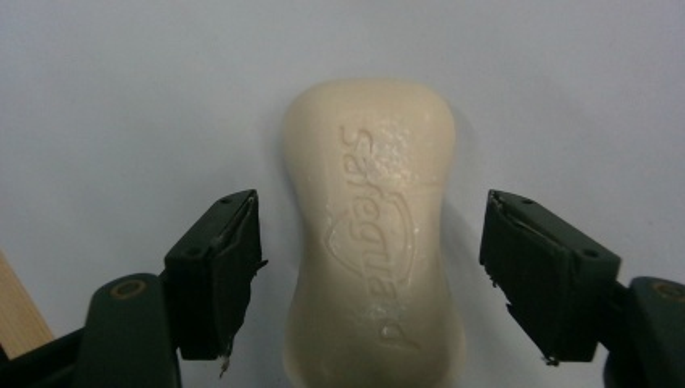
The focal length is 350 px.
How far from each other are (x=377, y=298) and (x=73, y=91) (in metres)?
0.126

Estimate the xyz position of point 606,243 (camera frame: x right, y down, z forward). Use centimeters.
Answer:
(9.1, 1.7, 12.0)

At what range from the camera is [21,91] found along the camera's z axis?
0.123 meters

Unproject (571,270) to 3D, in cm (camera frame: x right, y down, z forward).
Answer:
(4.3, 1.4, 6.5)

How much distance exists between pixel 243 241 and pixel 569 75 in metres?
0.126

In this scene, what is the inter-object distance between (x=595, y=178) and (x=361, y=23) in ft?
0.326

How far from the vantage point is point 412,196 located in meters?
0.090

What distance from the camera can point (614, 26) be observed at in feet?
0.417

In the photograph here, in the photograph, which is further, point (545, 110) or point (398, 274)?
point (545, 110)

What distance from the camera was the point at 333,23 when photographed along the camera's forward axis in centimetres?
12.7

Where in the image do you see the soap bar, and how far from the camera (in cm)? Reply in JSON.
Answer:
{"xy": [372, 235], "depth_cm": 8.7}

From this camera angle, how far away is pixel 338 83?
0.099 metres

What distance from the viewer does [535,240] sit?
7.4 centimetres

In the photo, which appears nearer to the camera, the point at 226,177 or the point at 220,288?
the point at 220,288

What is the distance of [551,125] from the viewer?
0.406ft

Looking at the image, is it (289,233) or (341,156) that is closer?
(341,156)

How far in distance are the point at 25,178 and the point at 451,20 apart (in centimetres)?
16.0

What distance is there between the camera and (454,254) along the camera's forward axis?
0.391 feet
